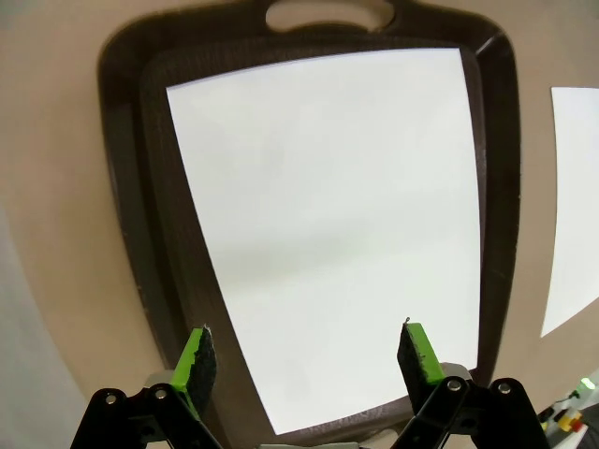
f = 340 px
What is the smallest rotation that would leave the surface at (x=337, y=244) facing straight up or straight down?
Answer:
0 degrees
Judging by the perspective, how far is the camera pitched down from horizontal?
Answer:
71 degrees
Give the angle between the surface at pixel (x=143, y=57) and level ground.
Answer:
48 degrees
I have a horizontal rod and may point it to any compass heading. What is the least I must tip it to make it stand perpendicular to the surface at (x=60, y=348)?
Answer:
90 degrees
